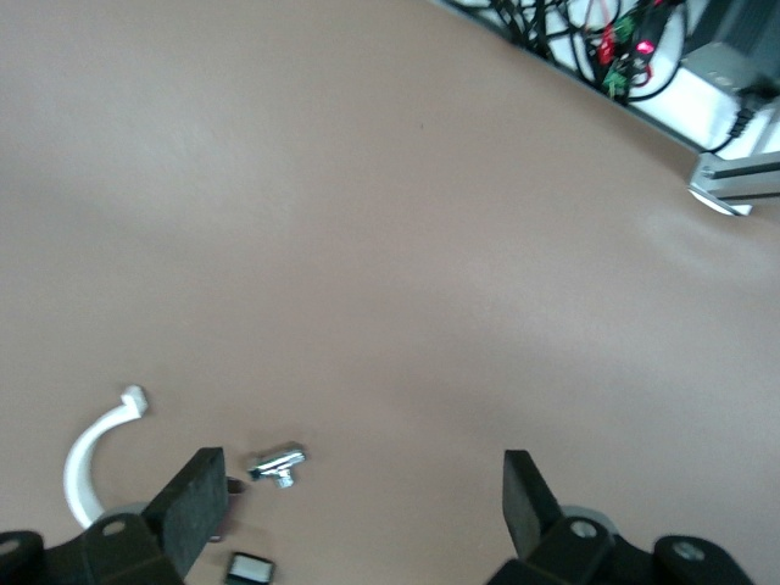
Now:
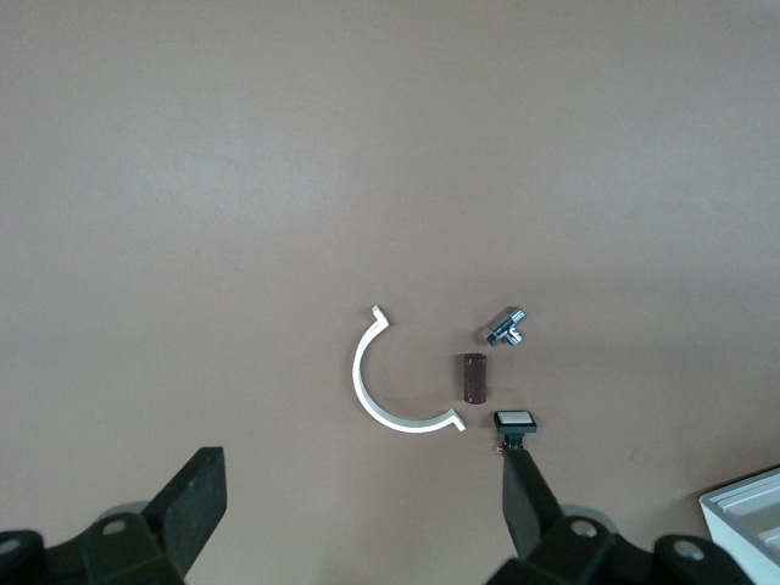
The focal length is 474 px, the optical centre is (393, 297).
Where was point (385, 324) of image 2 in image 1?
[136, 414]
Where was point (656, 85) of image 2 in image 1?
[531, 273]
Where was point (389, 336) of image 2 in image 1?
[141, 426]
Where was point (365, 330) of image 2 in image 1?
[108, 409]
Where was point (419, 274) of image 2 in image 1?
[204, 369]
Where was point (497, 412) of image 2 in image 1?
[237, 553]
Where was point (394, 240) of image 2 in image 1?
[188, 320]
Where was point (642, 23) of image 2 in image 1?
[540, 206]
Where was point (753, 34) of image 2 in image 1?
[634, 265]
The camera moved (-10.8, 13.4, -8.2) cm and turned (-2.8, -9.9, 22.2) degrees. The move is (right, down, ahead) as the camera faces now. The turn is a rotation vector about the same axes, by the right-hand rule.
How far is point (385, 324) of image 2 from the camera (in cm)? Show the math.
In image 1: (136, 414)
Lens distortion: small
Without the rotation = (136, 414) rotated by (2.8, 9.9, -22.2) degrees = (287, 450)
Parallax in y = 450 − 324 = 126 px
Pixels from centre = 450 − 297 = 153 px
Depth = (focal length × move down − pixels from centre × move ahead) / parallax = (474 × 13.4 − 153 × (-8.2)) / 126 = (6351.6 − (-1254.6)) / 126 = 7606.2 / 126 = 60.4 cm
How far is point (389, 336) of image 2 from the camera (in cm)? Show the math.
In image 1: (141, 426)
Lens distortion: small
Without the rotation = (141, 426) rotated by (2.8, 9.9, -22.2) degrees = (295, 459)
Parallax in y = 459 − 336 = 123 px
Pixels from centre = 459 − 297 = 162 px
Depth = (focal length × move down − pixels from centre × move ahead) / parallax = (474 × 13.4 − 162 × (-8.2)) / 123 = (6351.6 − (-1328.4)) / 123 = 7680 / 123 = 62.4 cm
